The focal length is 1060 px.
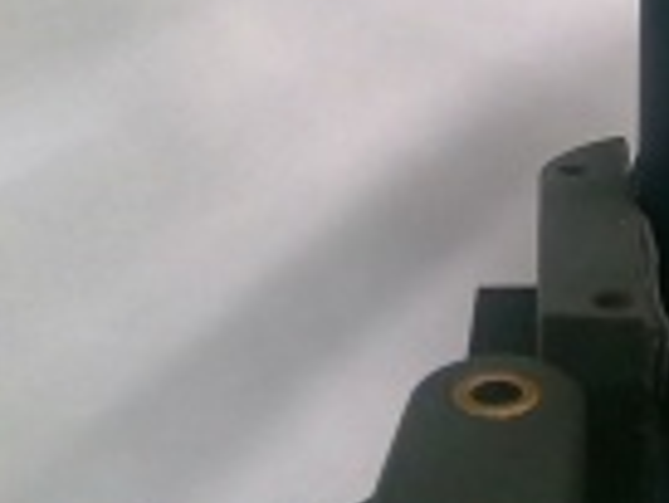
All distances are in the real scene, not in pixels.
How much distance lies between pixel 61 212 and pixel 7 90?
22mm

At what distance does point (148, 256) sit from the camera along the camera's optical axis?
17.3 centimetres

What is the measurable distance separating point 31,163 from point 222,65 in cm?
4.4

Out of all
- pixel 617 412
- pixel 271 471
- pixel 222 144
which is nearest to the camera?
pixel 617 412

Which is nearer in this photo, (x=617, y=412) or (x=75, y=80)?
(x=617, y=412)

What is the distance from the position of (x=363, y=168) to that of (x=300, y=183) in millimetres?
16

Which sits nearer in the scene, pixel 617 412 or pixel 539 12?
pixel 617 412

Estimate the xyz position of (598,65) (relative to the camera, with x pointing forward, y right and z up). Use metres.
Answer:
(0.266, 0.068, 0.048)

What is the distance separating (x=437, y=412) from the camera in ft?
0.237

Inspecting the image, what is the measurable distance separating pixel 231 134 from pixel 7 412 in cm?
6.5

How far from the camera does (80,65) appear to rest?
0.610 ft

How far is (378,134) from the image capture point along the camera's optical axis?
21.3 centimetres

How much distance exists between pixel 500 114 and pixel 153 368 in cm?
10.7

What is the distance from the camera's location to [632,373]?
0.250 feet

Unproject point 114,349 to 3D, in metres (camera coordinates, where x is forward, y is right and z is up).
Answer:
(0.163, -0.030, -0.014)

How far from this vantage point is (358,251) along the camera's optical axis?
195 millimetres

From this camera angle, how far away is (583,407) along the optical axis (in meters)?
0.071

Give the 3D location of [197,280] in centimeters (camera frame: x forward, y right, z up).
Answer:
(17.5, -2.0, -0.5)

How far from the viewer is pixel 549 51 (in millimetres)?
258

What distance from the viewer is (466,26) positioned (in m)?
0.246

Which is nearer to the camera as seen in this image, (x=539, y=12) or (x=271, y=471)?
(x=271, y=471)

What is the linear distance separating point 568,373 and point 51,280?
104 millimetres

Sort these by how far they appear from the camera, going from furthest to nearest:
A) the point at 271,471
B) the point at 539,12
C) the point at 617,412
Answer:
the point at 539,12, the point at 271,471, the point at 617,412
